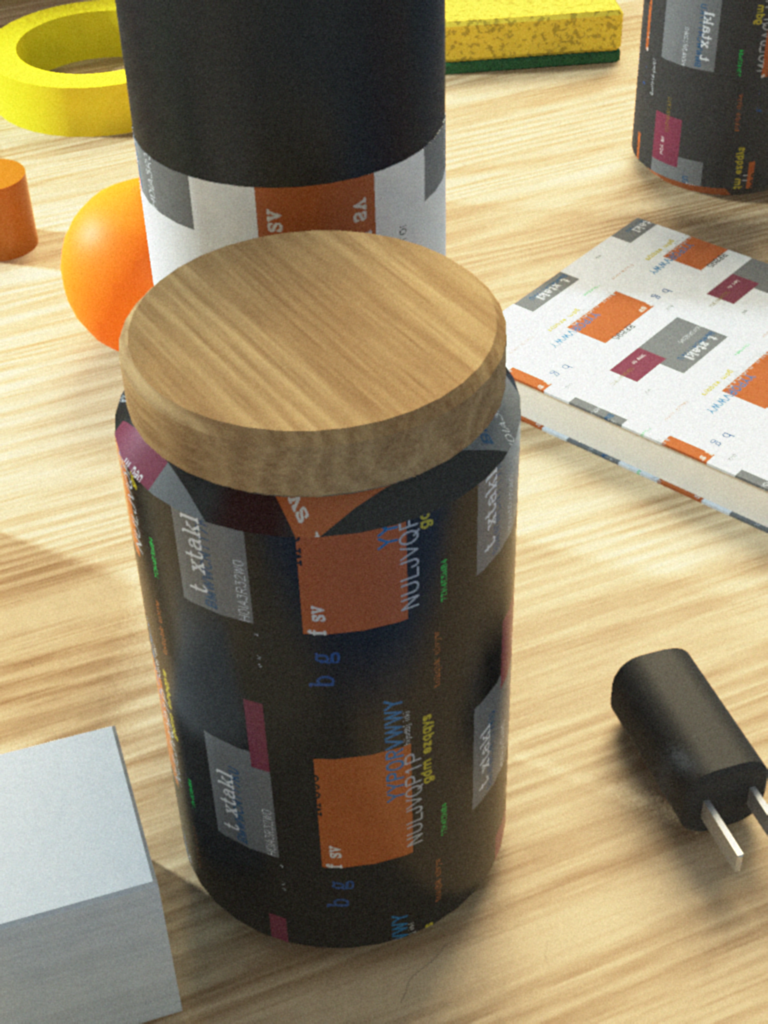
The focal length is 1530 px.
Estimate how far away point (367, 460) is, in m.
0.273
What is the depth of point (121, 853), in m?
0.328
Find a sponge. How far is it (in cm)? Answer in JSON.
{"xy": [530, 34], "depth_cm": 73.9}
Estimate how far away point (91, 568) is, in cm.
47.3
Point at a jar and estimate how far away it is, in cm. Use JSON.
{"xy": [327, 574], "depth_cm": 28.3}
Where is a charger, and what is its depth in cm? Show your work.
Pixel: (691, 745)
Edge pixels: (630, 659), (740, 819)
Span in pixels = √((740 − 630)² + (819 − 659)²) = 194 px
Real span ≈ 4.9 cm
Distance = focal length × real span ÷ span in pixels = 1530 × 4.9 ÷ 194 = 38.6 cm
